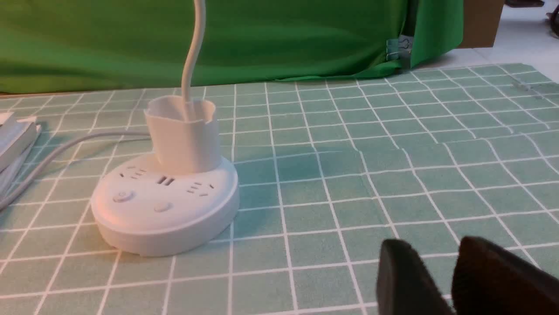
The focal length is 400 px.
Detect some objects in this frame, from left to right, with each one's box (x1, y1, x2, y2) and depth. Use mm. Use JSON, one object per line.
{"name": "green cloth", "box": [0, 0, 462, 93], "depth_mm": 600}
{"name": "white round power strip", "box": [91, 154, 239, 256], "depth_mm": 346}
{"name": "white power adapter", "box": [91, 0, 239, 256], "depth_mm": 354}
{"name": "brown cardboard box", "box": [459, 0, 504, 48], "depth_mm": 691}

